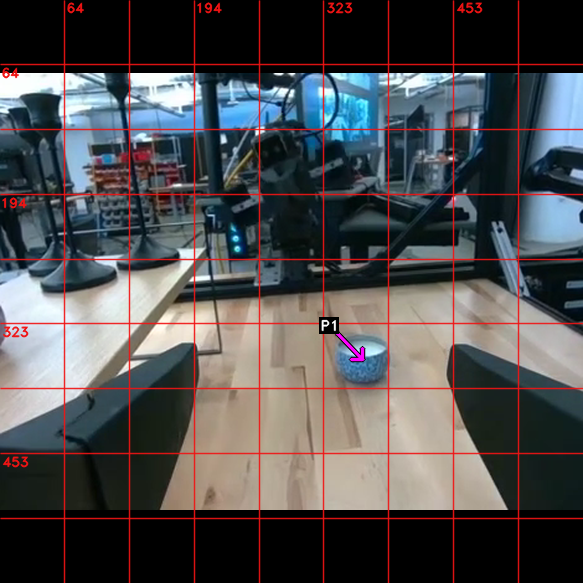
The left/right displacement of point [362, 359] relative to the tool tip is 73 millimetres right.
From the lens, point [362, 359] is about 457 millimetres away.
